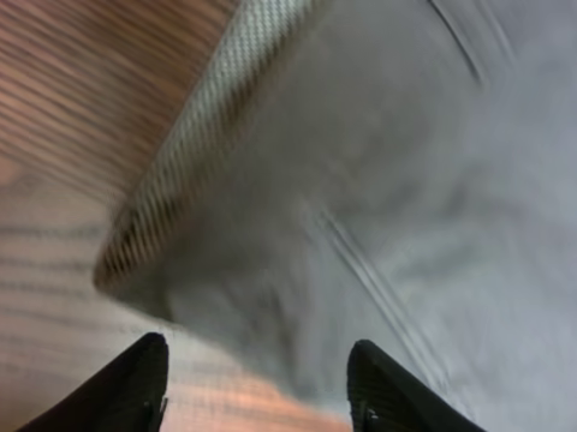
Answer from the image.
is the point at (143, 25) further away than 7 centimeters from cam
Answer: yes
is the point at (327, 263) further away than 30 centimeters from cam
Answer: no
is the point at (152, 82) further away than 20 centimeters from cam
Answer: no
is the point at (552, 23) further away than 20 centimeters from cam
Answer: no
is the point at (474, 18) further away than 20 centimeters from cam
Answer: no
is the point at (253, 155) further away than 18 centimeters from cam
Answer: no
